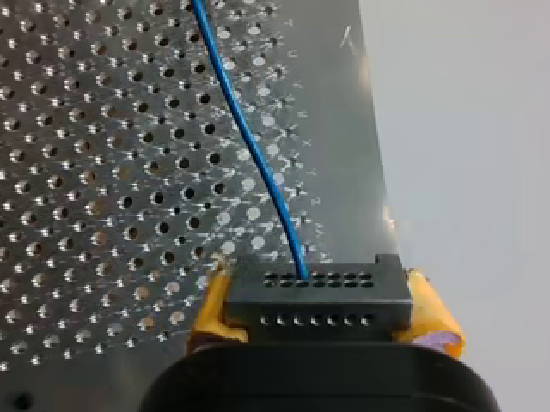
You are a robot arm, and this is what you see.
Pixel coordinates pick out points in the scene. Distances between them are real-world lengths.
Please give distance of the spot at column 336, row 19 from the spot at column 36, row 210.
Answer:
23.0 centimeters.
Is the spot at column 336, row 19 nearer than 80 centimeters to the camera or not?
Answer:
Yes.
Estimate the camera's range to the spot at column 36, row 210.
Answer:
34.1 centimeters.
For this image, determine the depth of the spot at column 456, row 268.
Answer:
36.7 centimeters.
Determine whether the spot at column 384, row 193 is located at a distance greater than 20 centimeters from the camera.
Answer:
Yes.
